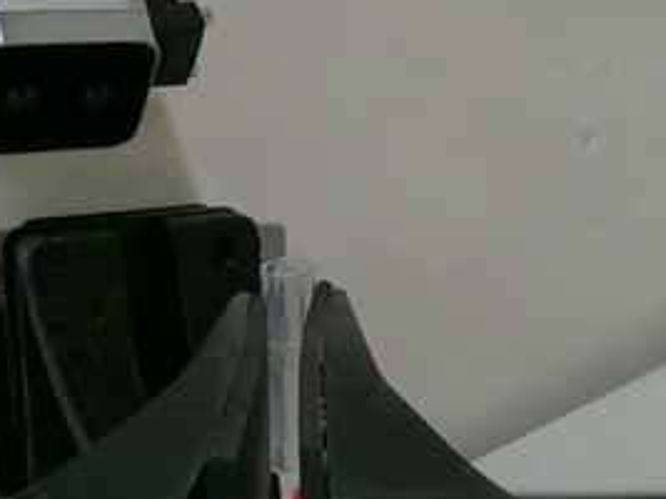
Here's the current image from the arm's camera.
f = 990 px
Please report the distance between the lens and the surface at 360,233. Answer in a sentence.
The surface at 360,233 has a depth from the camera of 72.6 cm.
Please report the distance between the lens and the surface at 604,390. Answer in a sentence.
The surface at 604,390 has a depth from the camera of 76.8 cm.
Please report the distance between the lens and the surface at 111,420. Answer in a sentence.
The surface at 111,420 has a depth from the camera of 22.0 cm.
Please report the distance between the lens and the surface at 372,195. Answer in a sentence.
The surface at 372,195 has a depth from the camera of 71.6 cm.
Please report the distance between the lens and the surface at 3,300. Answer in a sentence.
The surface at 3,300 has a depth from the camera of 23.4 cm.
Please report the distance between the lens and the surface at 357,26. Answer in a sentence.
The surface at 357,26 has a depth from the camera of 67.5 cm.
